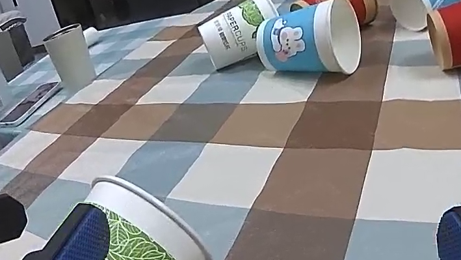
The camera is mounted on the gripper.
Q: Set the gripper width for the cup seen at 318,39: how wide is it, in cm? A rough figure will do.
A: 6 centimetres
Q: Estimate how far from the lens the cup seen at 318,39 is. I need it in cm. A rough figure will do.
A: 35 centimetres
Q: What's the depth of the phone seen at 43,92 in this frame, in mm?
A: 815 millimetres
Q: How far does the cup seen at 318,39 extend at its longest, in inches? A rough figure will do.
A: 4 inches
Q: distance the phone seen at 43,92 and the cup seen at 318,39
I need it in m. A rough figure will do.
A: 0.74 metres
